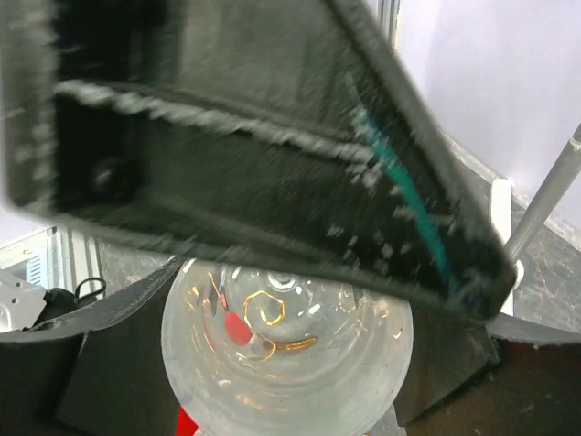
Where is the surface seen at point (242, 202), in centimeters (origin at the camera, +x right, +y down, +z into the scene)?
(-0.8, -0.3, 6.0)

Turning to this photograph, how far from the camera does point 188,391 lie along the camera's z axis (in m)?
0.113

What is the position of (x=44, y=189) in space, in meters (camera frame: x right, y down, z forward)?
(-0.037, -0.004, 0.053)

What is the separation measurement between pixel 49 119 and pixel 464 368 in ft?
0.279

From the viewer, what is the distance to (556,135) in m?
0.514

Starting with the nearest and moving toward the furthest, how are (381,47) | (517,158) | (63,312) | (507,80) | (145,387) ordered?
(381,47)
(145,387)
(63,312)
(507,80)
(517,158)

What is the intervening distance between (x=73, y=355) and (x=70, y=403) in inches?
0.41

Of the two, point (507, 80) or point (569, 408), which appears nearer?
point (569, 408)

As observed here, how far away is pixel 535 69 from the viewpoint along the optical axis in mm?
504

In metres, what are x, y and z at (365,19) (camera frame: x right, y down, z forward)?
(0.010, -0.027, 0.049)

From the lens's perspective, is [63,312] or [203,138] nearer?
[203,138]

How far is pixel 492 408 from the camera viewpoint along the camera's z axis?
0.066 metres

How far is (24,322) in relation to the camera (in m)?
0.400

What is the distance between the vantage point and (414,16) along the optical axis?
68.2 cm

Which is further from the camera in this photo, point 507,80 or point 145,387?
point 507,80

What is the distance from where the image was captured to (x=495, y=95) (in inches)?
22.91

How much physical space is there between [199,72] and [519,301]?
1.916ft

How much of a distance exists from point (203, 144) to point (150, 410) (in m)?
0.076

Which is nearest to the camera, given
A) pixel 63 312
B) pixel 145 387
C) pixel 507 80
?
pixel 145 387

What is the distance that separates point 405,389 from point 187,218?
0.088m

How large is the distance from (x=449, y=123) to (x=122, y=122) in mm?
755

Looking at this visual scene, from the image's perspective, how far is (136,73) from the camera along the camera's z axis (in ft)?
0.185

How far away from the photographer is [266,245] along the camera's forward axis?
6.0cm
